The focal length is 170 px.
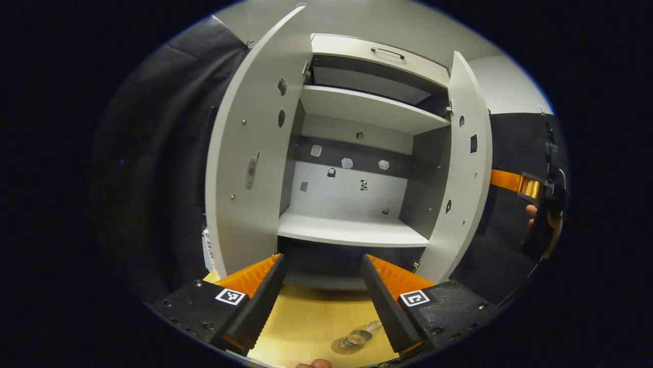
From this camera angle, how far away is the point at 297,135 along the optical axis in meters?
0.529

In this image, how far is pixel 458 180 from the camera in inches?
12.42

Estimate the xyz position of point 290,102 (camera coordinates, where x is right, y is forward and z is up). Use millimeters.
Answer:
(-74, 286, 193)

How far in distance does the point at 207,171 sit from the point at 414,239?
50.8cm

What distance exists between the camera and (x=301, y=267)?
0.471 m

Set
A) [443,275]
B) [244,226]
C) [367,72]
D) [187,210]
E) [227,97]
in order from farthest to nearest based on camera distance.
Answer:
[187,210] > [367,72] > [443,275] > [244,226] > [227,97]

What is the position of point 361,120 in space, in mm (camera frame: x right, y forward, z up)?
(138, 582, 292)

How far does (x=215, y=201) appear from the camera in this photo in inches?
4.86

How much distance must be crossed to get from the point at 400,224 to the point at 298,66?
64.2 centimetres

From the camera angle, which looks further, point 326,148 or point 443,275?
point 326,148

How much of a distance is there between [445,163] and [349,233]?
1.215 feet

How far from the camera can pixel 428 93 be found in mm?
427

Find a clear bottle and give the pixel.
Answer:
(359, 336)

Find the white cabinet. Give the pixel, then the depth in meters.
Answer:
(352, 230), 0.450 meters

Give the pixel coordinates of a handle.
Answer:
(387, 50)

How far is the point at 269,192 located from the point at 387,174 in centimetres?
50.7

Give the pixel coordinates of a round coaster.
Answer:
[341, 347]

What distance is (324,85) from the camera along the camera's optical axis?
56.9cm

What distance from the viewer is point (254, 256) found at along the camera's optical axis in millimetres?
227

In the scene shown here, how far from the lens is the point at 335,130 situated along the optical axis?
23.86 inches

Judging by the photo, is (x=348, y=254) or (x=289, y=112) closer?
(x=289, y=112)
